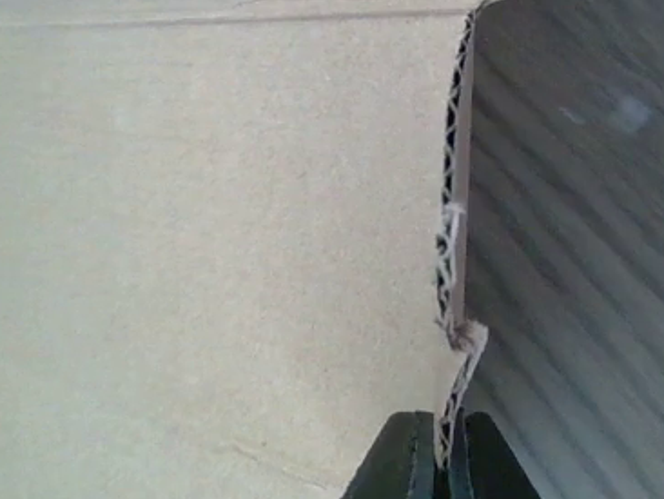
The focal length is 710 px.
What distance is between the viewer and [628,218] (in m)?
0.202

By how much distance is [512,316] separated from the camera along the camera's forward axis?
20.9cm

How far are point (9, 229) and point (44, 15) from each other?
0.202 feet

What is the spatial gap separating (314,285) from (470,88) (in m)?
0.077

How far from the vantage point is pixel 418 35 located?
186 millimetres

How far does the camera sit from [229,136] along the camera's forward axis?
7.66 inches

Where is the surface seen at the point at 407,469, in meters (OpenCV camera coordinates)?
(0.008, 0.023, 0.075)

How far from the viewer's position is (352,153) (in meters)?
0.189

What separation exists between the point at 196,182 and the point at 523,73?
0.102m

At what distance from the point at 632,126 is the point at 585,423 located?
0.295 ft

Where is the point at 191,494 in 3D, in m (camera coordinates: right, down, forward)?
(-0.036, 0.063, 0.194)

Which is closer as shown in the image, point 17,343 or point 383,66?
point 383,66

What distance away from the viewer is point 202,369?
0.196m

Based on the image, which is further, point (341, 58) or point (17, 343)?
point (17, 343)

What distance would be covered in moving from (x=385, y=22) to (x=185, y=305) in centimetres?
9.3

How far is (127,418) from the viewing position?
0.201 meters

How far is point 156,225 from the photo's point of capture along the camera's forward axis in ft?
0.656

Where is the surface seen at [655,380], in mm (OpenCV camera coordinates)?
(95, 39, 200)

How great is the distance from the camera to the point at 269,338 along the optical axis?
192 mm
